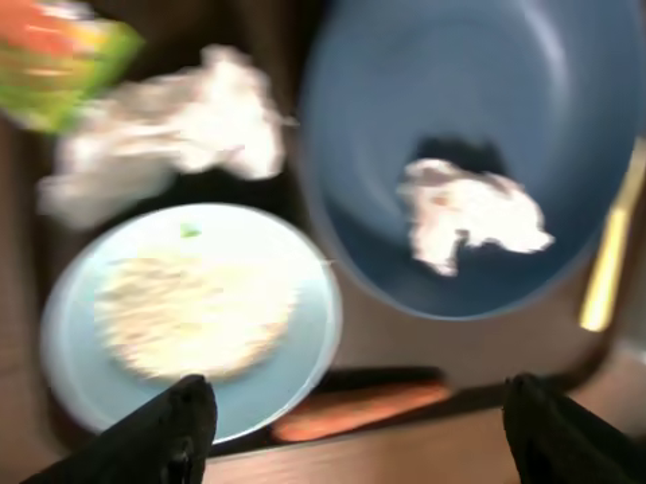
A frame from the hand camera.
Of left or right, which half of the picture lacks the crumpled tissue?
Right
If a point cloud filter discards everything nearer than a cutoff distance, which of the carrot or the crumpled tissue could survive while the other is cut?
The carrot
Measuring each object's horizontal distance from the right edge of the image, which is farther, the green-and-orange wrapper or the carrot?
The green-and-orange wrapper
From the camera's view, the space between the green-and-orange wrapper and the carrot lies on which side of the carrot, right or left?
Left
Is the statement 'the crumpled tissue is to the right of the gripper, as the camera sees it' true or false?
False
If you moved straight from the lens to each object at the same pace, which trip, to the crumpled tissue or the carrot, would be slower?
The carrot
